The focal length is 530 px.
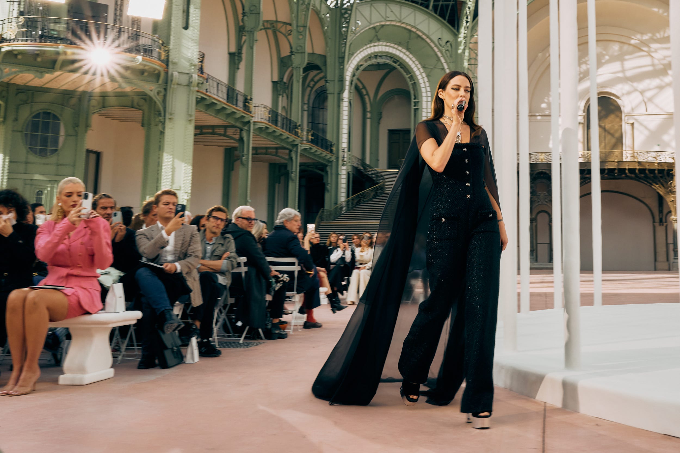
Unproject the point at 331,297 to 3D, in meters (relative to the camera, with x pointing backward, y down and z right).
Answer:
(-8.64, 1.14, -0.14)

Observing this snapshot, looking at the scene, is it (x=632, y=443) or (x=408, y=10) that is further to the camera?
(x=408, y=10)

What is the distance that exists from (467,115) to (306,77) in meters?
25.8

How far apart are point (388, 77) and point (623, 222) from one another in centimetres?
1495

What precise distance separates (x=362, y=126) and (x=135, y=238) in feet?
89.7

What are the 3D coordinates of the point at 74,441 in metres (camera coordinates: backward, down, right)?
(-2.21, 0.89, -1.10)

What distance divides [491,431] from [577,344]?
0.82 m

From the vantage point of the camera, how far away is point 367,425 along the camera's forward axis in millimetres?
2395

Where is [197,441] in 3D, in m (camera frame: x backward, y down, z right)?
(-2.18, 0.88, -0.58)

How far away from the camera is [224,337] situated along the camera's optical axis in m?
5.77

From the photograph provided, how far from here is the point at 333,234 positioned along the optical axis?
12.6m

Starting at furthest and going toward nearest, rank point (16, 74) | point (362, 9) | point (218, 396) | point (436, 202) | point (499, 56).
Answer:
point (362, 9) → point (16, 74) → point (499, 56) → point (218, 396) → point (436, 202)

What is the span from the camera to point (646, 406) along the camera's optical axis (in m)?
2.27

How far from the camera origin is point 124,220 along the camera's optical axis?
5715 millimetres

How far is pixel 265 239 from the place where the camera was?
7.37 metres

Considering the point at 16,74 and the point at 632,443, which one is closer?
the point at 632,443

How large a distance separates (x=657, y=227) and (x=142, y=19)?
2391 cm

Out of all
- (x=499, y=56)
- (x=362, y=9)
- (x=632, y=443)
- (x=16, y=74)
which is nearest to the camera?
(x=632, y=443)

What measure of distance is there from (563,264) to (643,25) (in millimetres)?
28364

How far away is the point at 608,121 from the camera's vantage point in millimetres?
25953

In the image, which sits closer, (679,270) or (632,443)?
(632,443)

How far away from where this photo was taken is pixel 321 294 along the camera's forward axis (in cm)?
1013

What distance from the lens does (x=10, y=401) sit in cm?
292
